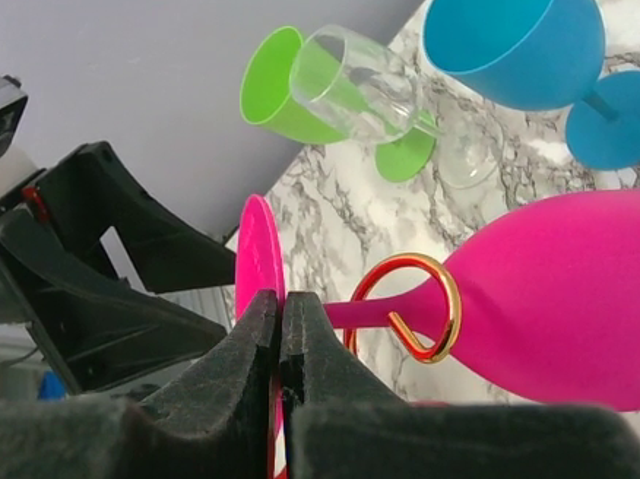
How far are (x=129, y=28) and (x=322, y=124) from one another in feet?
0.820

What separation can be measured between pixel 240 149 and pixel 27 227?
0.466 meters

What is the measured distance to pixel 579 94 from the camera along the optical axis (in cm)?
33.4

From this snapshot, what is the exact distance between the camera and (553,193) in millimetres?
431

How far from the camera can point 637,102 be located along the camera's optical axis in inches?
15.52

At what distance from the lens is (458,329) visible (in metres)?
0.171

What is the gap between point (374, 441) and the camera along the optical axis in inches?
1.31

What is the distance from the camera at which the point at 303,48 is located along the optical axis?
0.403m

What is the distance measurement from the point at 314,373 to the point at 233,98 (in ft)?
1.990

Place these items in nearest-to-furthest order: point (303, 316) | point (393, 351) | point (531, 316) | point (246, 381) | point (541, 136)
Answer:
1. point (246, 381)
2. point (303, 316)
3. point (531, 316)
4. point (541, 136)
5. point (393, 351)

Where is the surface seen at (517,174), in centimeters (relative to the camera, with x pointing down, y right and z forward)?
(-5.2, 15.7, 45.8)

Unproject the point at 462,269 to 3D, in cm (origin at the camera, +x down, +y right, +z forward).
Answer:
(1.0, 4.7, 19.2)

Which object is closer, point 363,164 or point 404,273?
point 404,273

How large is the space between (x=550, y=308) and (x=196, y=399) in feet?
0.425

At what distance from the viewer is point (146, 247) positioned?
35.2 centimetres

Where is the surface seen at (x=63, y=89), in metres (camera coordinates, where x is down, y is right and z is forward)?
(-0.156, -0.268, 0.591)

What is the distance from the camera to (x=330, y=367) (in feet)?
0.304

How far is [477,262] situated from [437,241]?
0.317 meters

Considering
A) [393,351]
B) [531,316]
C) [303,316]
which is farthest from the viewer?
[393,351]

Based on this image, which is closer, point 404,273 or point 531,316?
point 531,316

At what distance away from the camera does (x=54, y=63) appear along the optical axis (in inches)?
22.34

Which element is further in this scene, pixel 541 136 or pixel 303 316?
pixel 541 136

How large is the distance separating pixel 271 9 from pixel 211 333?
1.373 ft
